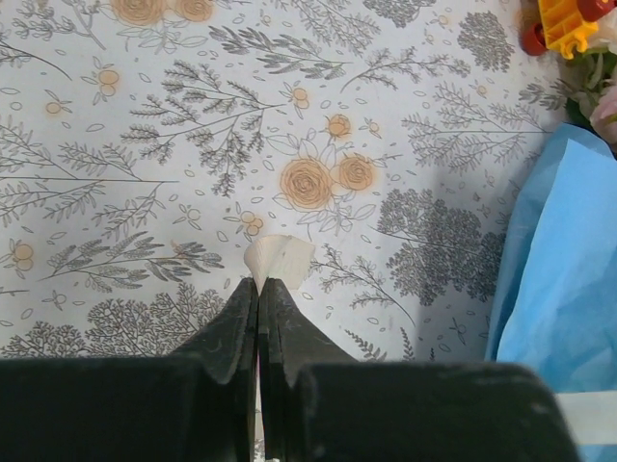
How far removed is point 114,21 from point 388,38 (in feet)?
0.71

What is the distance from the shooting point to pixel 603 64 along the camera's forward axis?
1.260 ft

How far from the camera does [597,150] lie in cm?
32.8

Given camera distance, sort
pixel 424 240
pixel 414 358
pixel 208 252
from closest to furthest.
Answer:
pixel 208 252, pixel 414 358, pixel 424 240

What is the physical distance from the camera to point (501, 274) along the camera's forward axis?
286 mm

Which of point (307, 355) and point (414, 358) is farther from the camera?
point (414, 358)

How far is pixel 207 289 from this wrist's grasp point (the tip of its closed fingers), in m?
0.13

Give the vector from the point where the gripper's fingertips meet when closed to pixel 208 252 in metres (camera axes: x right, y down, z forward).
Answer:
(-0.051, -0.006, 0.123)

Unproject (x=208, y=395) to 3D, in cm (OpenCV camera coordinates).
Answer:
(-1.0, 1.6, 4.1)

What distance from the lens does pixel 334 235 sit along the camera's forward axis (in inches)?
11.90

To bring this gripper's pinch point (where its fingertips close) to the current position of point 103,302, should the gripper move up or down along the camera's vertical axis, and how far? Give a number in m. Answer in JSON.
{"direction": "down", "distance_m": 0.024}

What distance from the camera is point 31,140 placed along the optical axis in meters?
0.25

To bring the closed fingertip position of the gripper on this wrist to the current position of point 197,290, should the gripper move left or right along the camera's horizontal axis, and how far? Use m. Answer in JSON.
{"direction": "left", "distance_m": 0.057}

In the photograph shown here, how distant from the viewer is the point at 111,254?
9.89 inches

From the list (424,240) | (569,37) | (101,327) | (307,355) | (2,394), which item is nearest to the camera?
(2,394)

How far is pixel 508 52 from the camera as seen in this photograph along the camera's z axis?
1.303 ft

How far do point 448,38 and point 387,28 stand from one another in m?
0.06

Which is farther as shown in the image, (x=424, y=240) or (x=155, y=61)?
(x=424, y=240)

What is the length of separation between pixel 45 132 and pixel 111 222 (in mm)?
74

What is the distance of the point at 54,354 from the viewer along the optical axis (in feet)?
0.75

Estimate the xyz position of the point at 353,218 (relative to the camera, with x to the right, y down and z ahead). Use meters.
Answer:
(0.032, -0.010, 0.310)

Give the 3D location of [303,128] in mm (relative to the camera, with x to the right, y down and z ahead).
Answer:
(-5, -77, 313)

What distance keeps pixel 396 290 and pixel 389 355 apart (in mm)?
47

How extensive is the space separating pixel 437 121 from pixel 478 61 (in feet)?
0.27

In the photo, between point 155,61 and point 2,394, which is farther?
point 155,61

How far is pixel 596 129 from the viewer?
36.7cm

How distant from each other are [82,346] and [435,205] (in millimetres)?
270
